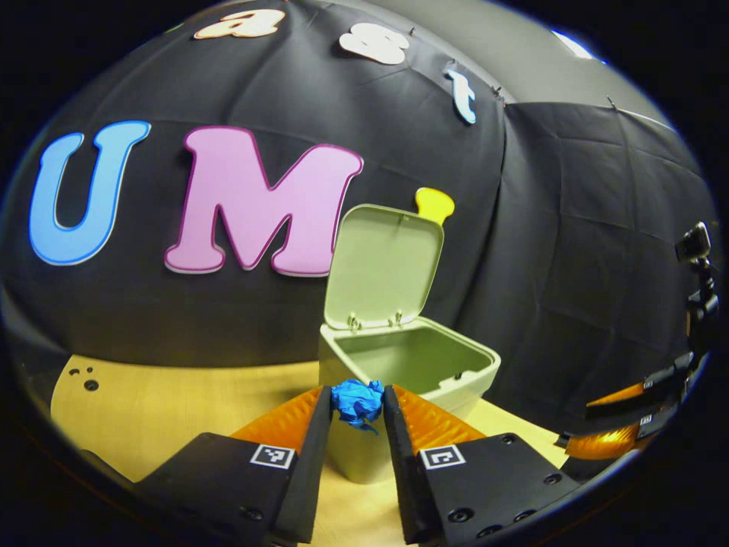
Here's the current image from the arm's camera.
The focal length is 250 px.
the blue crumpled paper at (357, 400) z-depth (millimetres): 123
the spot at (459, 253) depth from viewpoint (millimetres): 749
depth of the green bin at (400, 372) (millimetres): 431
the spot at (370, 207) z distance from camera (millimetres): 321
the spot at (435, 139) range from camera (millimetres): 554
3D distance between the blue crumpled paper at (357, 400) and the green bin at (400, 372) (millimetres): 343
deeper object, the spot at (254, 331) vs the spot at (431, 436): spot at (254, 331)
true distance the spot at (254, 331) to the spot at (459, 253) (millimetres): 647
